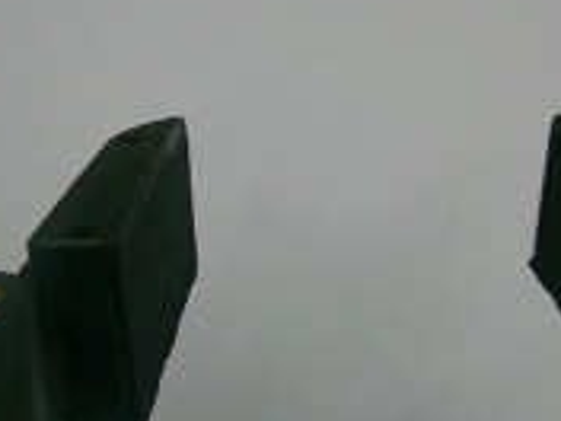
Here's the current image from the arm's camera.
how far away is point (23,288) from the camera in this shot
Round it.
8 centimetres.
How far is point (451,36) from where the picture was taken? Round it.
25 centimetres.
Determine whether point (62,256) is located at a distance greater than 20 centimetres from the camera.
No.
Estimate how far point (23,288) lies from point (486,180) in the physical scene. Round it.
16 centimetres.
Tell me if point (269,342) is beyond 25 centimetres from the camera.
No.
Distance of point (486,180) from the lens? Round it.
21 centimetres.
Tell me the distance from the camera to point (278,110). Round it.
22 centimetres.
How far is point (371,135) from where the picture was taken? Round it.
22 centimetres.
